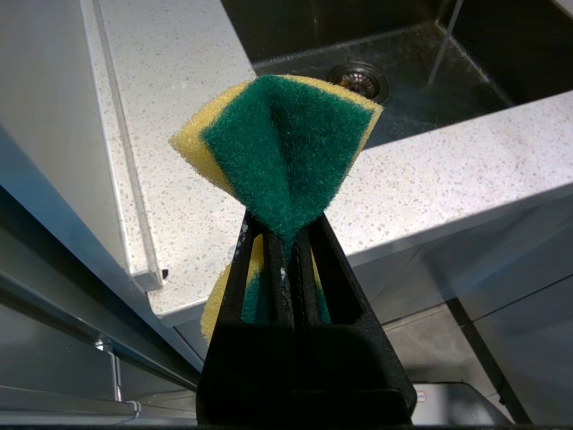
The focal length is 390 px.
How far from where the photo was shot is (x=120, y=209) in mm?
301

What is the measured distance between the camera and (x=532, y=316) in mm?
887

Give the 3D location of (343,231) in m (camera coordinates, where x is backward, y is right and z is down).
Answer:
(-0.354, 0.050, 0.015)

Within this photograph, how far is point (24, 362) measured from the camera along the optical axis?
0.201 meters

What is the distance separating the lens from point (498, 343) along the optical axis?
3.362 ft

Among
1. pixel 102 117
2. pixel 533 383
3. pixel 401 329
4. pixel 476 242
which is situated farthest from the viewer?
pixel 401 329

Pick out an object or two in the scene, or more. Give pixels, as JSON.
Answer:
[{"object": "sponge", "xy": [284, 143]}]

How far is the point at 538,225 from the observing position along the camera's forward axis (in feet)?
1.743

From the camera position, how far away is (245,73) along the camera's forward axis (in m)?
0.446

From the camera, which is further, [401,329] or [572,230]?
[401,329]

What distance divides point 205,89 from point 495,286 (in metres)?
0.846

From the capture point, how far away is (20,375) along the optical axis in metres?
0.196

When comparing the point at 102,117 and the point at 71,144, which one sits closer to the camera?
the point at 71,144

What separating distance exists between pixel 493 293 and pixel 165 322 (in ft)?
2.920

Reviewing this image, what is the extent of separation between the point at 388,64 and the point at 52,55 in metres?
0.692

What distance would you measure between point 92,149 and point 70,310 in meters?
0.115

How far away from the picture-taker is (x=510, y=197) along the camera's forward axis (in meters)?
0.386

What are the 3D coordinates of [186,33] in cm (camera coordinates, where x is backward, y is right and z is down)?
(-47.2, -12.4, -22.4)
